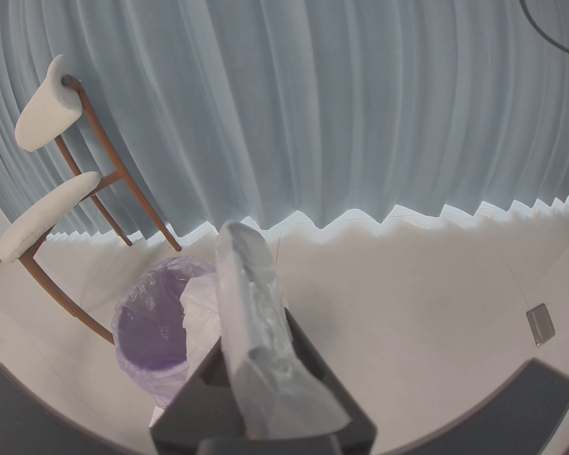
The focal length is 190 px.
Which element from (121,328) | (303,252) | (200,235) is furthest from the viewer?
(200,235)

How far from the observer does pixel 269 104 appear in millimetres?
450

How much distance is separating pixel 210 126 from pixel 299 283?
1.713ft

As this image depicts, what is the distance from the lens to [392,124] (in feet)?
1.369

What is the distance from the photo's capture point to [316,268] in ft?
1.879

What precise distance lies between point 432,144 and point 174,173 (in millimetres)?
833

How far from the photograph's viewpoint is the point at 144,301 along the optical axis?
326mm

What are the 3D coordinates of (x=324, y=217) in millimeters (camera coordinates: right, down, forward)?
(129, -33, 628)

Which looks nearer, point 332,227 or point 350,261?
point 350,261

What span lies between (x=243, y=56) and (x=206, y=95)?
0.161m

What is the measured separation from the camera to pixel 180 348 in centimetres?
32.5

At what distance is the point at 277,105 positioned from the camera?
46.4cm

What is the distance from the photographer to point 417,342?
36.9 centimetres

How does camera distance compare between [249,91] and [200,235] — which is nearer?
[249,91]

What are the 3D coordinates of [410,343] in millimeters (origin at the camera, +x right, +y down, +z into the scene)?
(292, 266, 372)

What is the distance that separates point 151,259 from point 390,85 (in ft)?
3.285

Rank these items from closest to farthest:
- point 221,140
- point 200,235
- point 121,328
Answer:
point 121,328, point 221,140, point 200,235

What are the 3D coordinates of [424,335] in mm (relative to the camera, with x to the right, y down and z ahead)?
(330, 255, 375)

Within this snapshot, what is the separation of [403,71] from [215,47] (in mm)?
428

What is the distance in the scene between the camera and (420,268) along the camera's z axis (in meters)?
0.496

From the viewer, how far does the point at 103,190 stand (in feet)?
1.981

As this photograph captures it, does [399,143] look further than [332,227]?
No

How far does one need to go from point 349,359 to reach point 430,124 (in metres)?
0.612
